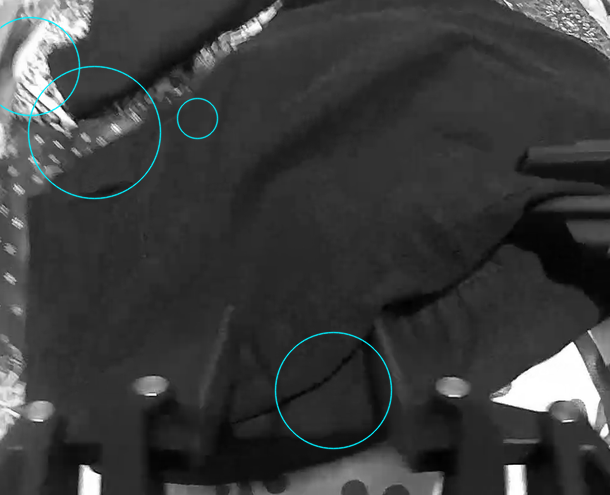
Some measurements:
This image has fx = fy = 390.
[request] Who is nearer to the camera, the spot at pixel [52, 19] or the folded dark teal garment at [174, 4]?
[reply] folded dark teal garment at [174, 4]
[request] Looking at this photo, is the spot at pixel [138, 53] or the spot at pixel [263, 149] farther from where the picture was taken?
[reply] spot at pixel [138, 53]
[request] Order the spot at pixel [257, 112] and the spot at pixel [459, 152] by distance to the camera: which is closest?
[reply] spot at pixel [459, 152]
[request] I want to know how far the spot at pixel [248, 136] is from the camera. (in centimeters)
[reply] 16.0
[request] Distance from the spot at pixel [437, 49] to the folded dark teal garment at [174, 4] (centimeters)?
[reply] 28.4
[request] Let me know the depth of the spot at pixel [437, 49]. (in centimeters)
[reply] 15.6
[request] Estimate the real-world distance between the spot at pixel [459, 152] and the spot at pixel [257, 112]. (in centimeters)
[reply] 8.8
